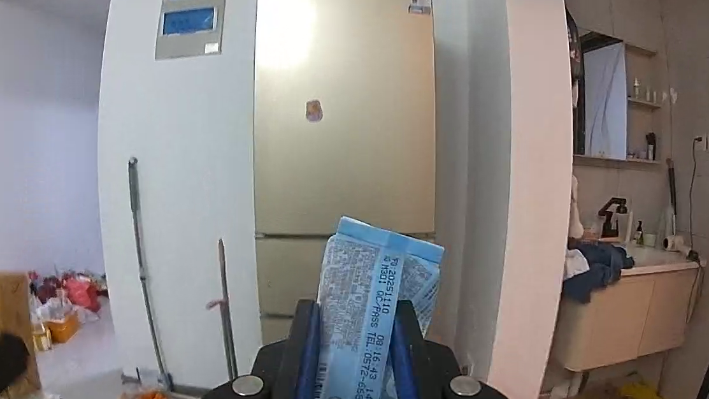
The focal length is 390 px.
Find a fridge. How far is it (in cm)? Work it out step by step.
Position in the image: (344, 44)
Edges: (254, 153), (434, 151)
Size in pixels = √((434 - 254)² + (153 - 151)²) = 180 px
Real size ≈ 51.2 cm
Depth = focal length · real size / size in pixels = 390 · 51.2 / 180 = 110.9 cm
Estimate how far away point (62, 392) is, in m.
1.51
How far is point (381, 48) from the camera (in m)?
1.05
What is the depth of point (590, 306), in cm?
119.8
